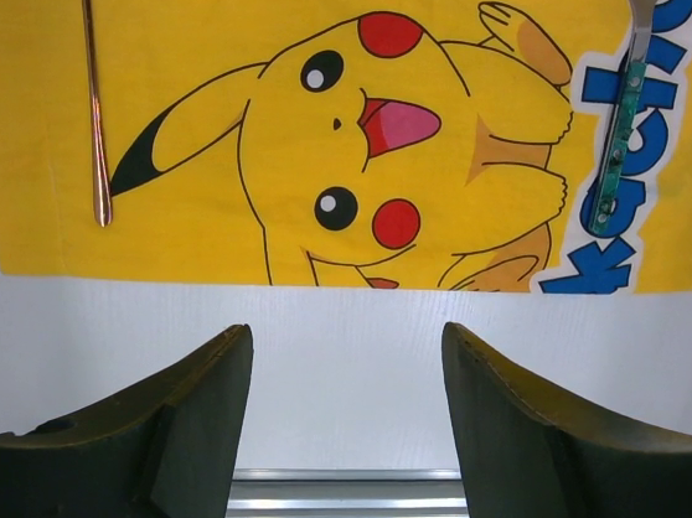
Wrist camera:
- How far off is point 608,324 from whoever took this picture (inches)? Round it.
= 15
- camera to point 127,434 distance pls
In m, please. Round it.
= 0.07
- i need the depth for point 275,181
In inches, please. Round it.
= 13
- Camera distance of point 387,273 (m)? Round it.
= 0.35
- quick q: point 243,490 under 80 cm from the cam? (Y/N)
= Y
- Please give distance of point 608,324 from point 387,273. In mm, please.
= 187
